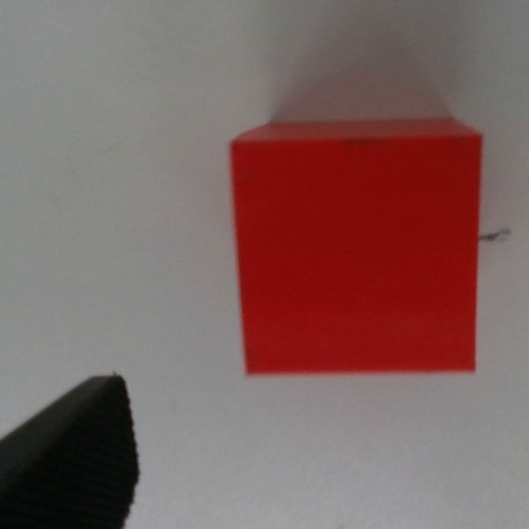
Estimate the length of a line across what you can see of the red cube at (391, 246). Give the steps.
True size ≈ 4.8 cm
Opposite edges: (236, 248), (476, 245)
Apparent size = √((476 − 236)² + (248 − 245)²) = 240 px
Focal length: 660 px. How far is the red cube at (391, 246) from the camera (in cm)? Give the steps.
Distance = focal length × true size ÷ apparent size = 660 × 4.8 ÷ 240 = 13.2 cm
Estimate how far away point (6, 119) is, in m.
0.178
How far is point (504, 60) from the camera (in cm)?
17.2
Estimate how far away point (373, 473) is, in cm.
20.4
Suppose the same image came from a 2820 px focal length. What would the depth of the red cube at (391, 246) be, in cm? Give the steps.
Distance = focal length × true size ÷ apparent size = 2820 × 4.8 ÷ 240 = 56.4 cm
